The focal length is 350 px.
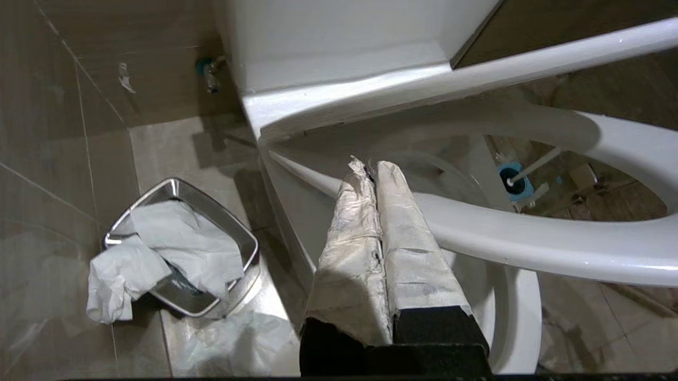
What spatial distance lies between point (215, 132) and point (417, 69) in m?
0.622

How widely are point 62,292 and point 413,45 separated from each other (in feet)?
2.006

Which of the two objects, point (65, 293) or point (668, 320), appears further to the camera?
point (668, 320)

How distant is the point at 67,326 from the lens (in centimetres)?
41.4

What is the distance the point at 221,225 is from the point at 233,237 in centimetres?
3.4

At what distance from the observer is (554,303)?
997mm

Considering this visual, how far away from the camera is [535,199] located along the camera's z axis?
36.21 inches

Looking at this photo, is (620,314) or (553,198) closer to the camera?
(553,198)

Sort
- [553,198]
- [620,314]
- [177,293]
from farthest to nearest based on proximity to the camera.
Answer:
[620,314], [553,198], [177,293]

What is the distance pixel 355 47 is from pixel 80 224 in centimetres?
50.0

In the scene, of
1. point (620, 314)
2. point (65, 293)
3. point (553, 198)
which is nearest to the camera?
point (65, 293)

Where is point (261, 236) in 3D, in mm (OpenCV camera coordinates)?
(-203, 109, 918)

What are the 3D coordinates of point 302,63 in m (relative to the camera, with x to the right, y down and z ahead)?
(-0.053, -0.199, 0.515)

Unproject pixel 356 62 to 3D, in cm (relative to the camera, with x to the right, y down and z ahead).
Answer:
(3.1, -21.8, 55.8)

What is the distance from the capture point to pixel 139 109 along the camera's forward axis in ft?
2.900

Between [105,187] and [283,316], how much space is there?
1.603 feet

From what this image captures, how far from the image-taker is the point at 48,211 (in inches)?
17.30

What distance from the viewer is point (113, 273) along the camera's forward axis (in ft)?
1.727

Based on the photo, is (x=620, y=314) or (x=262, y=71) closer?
(x=262, y=71)

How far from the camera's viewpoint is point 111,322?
20.11 inches

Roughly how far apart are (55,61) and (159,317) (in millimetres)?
550

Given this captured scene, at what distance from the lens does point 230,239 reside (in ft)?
1.983

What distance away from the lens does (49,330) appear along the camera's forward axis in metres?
0.379
